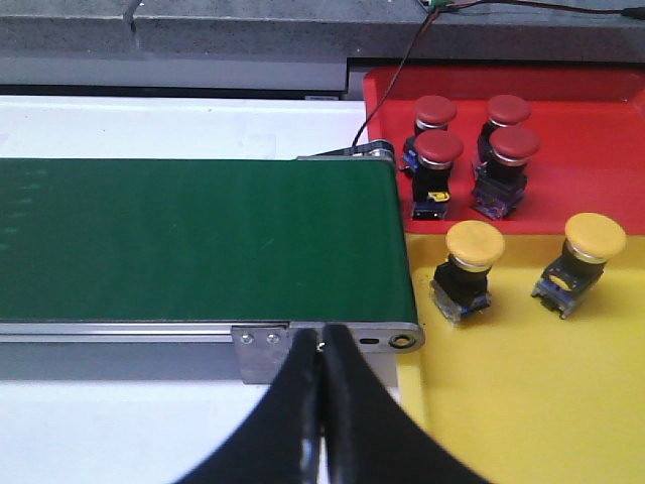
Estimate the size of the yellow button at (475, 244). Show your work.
Actual size ≈ 3.6 cm
Edge pixels: (446, 244), (504, 244)
Size in pixels = 504 − 446 = 58 px
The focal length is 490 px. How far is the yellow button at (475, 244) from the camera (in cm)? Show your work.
Distance from the camera = focal length × actual size / size in pixels = 490 × 3.6 / 58 = 30.4 cm
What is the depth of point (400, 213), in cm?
35.8
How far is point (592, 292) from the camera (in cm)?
38.9
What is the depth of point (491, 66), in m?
0.547
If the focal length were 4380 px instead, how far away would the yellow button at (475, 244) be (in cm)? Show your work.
Distance from the camera = focal length × actual size / size in pixels = 4380 × 3.6 / 58 = 271.9 cm
